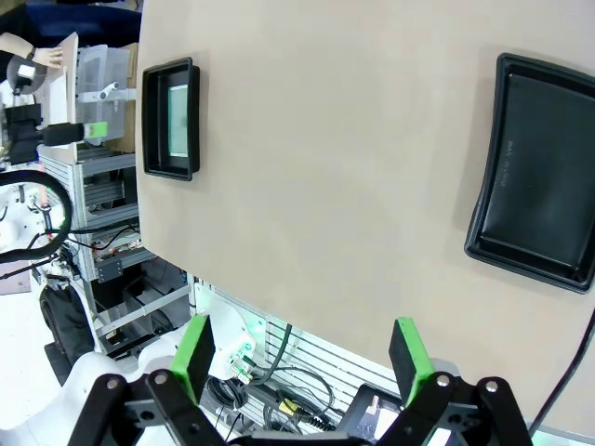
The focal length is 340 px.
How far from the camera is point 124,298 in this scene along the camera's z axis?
2457mm

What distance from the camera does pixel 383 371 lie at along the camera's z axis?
57.5cm

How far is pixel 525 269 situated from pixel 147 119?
1.928ft

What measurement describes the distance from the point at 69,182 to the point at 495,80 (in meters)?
1.64

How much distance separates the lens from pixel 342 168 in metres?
0.37

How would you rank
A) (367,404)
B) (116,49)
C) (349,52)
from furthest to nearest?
(116,49)
(367,404)
(349,52)

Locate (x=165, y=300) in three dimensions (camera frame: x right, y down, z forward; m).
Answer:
(-0.840, 0.440, 1.984)

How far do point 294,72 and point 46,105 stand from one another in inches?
67.00

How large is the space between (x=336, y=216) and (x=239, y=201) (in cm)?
15.7

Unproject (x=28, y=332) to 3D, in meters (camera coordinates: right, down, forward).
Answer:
(-2.195, 0.820, 1.984)

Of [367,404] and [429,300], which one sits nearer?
[429,300]

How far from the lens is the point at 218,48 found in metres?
0.43

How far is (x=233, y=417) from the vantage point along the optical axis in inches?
37.00

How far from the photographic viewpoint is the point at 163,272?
7.832ft

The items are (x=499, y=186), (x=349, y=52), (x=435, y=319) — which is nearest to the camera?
(x=499, y=186)

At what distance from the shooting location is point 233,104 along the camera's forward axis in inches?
17.14

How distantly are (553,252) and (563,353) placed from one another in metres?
0.12

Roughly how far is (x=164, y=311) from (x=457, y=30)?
2704 millimetres

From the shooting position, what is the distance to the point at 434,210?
32.4 centimetres

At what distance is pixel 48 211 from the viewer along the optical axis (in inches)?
49.06

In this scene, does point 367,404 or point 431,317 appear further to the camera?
point 367,404

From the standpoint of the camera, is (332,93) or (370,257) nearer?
(332,93)

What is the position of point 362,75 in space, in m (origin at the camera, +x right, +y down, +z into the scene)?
(0.070, -0.168, 0.327)
